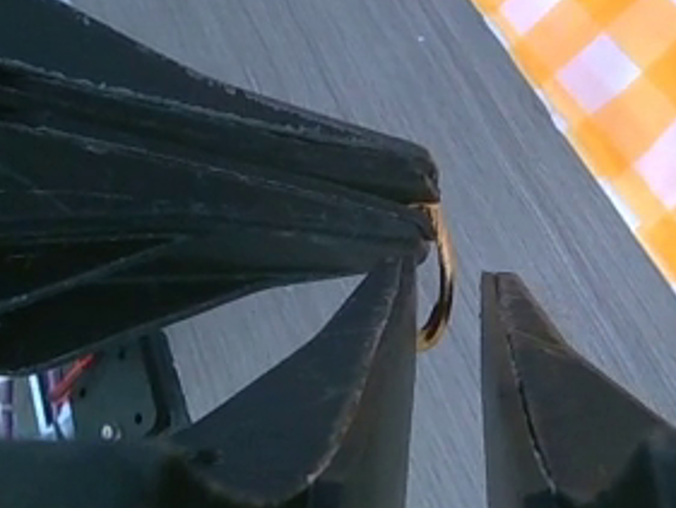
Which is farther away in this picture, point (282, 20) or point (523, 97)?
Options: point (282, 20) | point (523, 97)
point (282, 20)
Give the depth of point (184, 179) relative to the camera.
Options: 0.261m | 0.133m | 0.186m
0.133m
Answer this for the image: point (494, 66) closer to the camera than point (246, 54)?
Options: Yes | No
Yes
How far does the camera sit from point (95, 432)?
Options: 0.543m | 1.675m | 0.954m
0.543m
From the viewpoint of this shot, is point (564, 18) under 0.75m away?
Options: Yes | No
Yes
